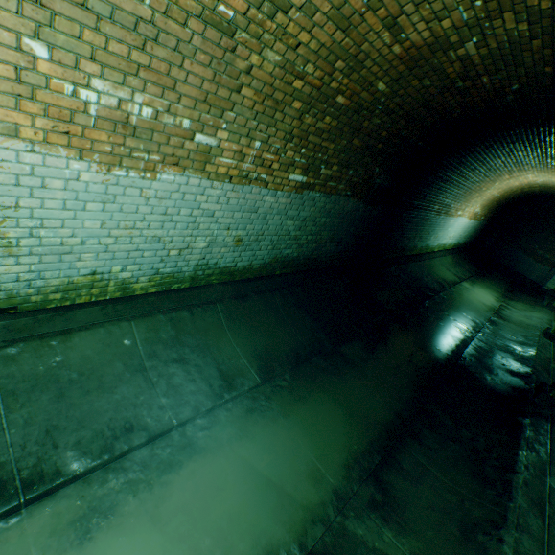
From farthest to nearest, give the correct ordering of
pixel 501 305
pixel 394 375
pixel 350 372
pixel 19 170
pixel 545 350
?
pixel 501 305
pixel 545 350
pixel 394 375
pixel 350 372
pixel 19 170

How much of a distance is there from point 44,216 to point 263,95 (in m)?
2.32

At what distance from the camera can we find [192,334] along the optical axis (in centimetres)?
417

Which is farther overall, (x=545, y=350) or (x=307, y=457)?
(x=545, y=350)

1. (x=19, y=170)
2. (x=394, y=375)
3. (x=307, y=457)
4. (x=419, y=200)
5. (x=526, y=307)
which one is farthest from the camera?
(x=526, y=307)

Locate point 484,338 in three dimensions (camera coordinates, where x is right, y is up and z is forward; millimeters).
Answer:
(5803, -1721, 8531)

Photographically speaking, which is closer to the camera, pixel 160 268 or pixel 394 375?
pixel 160 268

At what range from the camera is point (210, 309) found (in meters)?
4.52

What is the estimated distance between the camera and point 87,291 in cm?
333

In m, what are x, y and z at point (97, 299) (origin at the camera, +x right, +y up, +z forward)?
(-2.02, -0.25, 3.46)

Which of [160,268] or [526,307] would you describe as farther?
[526,307]

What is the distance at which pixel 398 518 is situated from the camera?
3286 millimetres

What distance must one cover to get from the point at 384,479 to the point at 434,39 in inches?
193

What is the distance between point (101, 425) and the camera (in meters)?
2.96

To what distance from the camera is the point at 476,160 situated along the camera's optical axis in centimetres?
777

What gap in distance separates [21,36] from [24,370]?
267 cm

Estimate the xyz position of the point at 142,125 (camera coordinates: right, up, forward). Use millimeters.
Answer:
(-1164, 1312, 2654)

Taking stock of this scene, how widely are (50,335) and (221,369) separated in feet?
6.32

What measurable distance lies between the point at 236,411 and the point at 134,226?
8.10ft

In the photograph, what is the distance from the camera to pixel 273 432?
3.75 m

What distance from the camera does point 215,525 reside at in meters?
2.76

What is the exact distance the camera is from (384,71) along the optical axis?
3.53m

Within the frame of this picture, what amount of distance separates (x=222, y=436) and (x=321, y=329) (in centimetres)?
284
